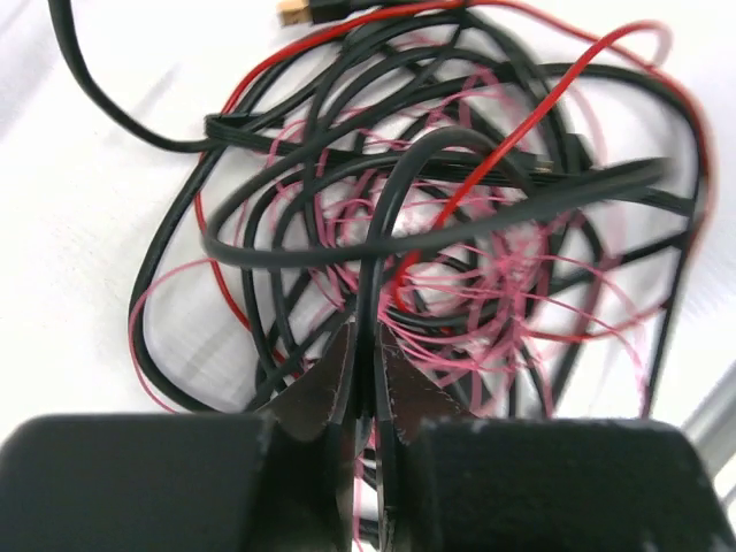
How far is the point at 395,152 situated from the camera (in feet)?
0.694

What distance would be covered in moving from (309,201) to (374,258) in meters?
0.105

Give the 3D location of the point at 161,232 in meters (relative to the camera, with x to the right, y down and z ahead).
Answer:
(-0.092, -0.027, 0.212)

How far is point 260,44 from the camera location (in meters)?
0.211

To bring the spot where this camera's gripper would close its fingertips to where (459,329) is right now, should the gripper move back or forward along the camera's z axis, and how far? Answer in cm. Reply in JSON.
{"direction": "forward", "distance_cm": 6.4}

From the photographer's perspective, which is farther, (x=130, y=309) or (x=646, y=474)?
(x=130, y=309)

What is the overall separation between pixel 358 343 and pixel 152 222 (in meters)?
0.145

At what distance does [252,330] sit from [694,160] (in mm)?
248

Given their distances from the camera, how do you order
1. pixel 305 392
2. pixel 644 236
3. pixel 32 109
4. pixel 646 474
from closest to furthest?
pixel 646 474 < pixel 305 392 < pixel 32 109 < pixel 644 236

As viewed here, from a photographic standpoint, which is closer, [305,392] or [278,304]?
[305,392]

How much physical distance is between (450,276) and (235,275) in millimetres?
105

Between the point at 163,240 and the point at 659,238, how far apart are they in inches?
10.06

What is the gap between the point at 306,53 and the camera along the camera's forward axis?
0.698 feet

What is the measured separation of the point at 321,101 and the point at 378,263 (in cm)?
12.7

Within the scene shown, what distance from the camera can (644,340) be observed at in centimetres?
24.1

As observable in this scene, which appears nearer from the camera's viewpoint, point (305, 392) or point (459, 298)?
point (305, 392)

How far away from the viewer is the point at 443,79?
218 mm

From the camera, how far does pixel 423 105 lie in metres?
0.218

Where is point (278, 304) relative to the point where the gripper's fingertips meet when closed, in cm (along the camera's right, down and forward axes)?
(-3.6, -1.0, 6.4)

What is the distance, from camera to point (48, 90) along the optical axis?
0.678ft

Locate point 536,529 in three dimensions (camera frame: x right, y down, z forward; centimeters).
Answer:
(1.1, 1.5, 2.8)

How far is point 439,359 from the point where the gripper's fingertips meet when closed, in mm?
73

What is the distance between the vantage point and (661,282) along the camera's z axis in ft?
0.783

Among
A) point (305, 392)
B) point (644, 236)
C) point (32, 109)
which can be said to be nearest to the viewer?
point (305, 392)

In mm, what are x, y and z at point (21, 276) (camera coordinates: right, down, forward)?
(-159, -7, 214)

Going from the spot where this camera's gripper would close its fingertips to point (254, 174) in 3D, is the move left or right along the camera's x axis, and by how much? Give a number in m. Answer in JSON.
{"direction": "left", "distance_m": 0.048}

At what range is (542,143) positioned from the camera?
8.86 inches
